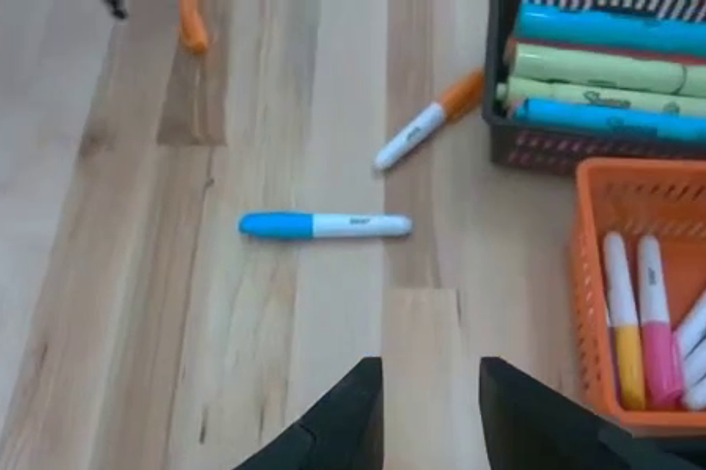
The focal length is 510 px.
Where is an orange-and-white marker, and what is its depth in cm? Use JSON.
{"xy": [459, 101], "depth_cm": 29.2}
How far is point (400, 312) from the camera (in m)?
0.256
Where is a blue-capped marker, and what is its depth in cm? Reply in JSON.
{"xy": [263, 225], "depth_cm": 26.0}
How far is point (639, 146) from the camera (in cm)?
24.0
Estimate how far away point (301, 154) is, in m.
0.287
